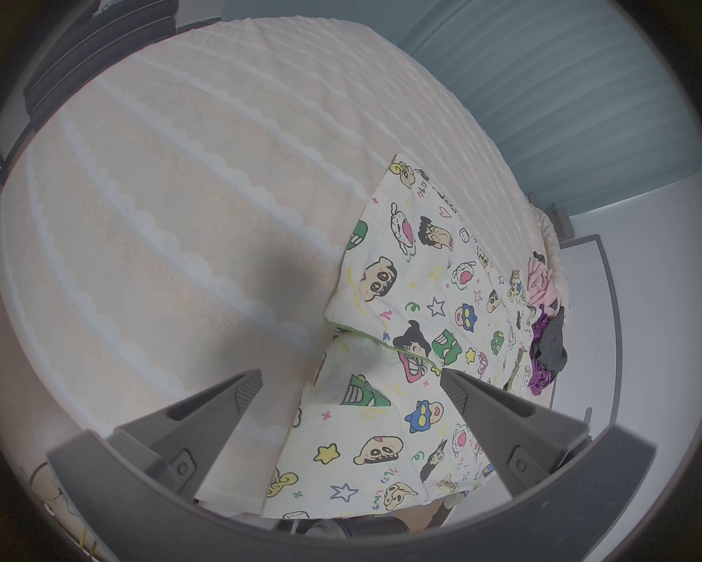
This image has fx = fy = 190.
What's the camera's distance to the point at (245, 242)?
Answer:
Depth: 132 millimetres.
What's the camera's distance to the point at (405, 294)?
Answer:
Depth: 193 millimetres.
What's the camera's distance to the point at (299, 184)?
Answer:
Depth: 163 millimetres.
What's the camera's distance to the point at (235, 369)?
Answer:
Depth: 113 millimetres.
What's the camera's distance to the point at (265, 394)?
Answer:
Depth: 119 millimetres.
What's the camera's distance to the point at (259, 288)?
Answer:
Depth: 132 millimetres.
